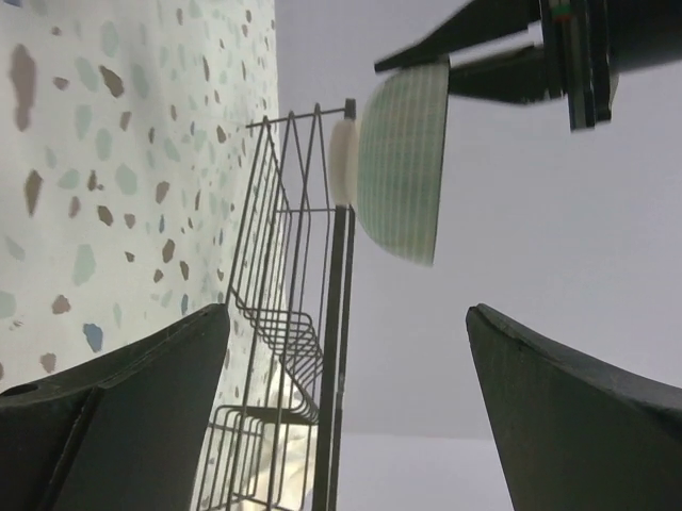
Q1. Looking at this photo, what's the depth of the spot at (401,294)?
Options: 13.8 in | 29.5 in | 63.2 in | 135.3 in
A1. 29.5 in

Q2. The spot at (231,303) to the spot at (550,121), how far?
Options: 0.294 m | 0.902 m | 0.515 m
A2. 0.515 m

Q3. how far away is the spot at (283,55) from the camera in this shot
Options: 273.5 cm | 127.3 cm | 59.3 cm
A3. 59.3 cm

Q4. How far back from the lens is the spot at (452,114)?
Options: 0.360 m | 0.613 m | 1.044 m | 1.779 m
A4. 0.613 m

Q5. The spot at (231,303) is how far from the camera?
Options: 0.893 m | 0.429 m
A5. 0.429 m

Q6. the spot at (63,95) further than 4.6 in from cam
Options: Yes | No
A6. Yes

